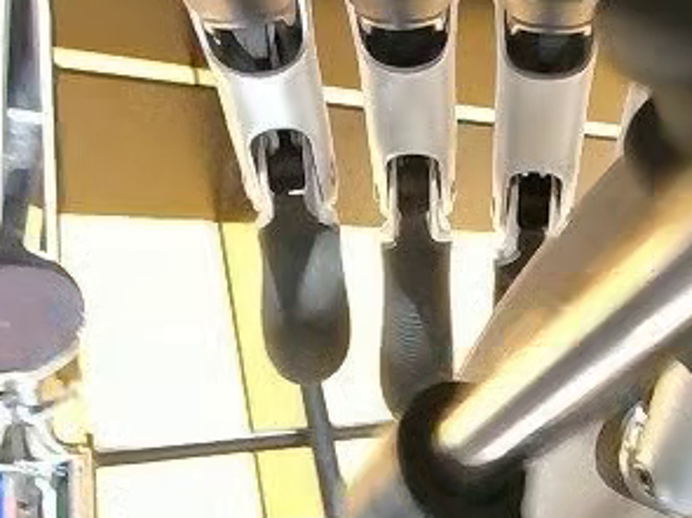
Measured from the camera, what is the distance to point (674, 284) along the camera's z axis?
0.160 ft

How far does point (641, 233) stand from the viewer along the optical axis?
5.2cm

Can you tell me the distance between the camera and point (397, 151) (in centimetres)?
15.8

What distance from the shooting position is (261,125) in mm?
151

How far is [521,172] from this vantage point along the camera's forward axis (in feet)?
0.491

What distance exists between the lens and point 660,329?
5.2cm

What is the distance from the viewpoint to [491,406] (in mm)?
69

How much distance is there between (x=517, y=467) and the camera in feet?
0.222

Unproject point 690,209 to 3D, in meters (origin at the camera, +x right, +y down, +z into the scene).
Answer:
(0.024, -0.004, 0.049)

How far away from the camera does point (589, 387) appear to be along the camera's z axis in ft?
0.194
